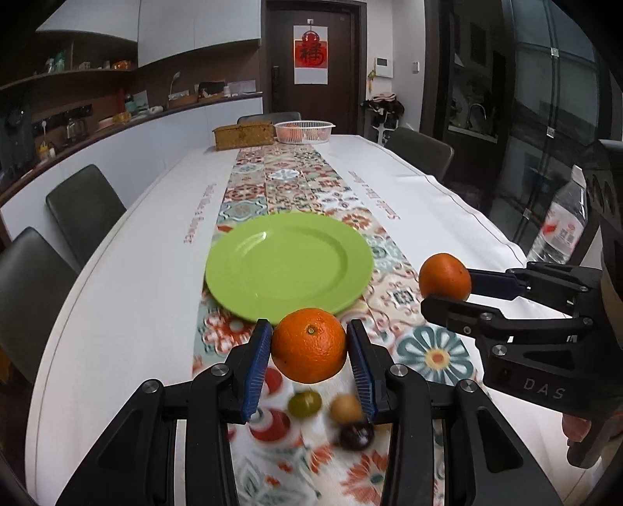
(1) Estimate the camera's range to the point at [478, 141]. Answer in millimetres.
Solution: Approximately 1674 millimeters
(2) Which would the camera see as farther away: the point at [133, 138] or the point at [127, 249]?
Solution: The point at [133, 138]
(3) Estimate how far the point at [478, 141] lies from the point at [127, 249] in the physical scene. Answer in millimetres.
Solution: Approximately 2670 millimeters
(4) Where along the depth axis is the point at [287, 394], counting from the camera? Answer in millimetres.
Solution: Approximately 191 millimeters
